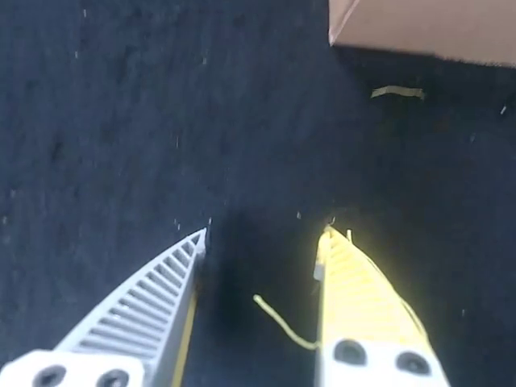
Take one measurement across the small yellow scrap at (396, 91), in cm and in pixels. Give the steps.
Actual size: about 2.4 cm
Edges: (373, 91), (425, 93)
Size in the image = sqrt((425 - 373)^2 + (93 - 91)^2) = 52 px
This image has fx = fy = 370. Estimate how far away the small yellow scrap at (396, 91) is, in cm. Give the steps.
Depth = focal length * actual size / size in the image = 370 * 2.4 / 52 = 17.1 cm
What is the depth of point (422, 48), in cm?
16.3
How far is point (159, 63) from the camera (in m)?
0.155
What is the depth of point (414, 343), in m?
0.080
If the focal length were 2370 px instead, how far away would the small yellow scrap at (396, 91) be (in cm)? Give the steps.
Depth = focal length * actual size / size in the image = 2370 * 2.4 / 52 = 109.4 cm
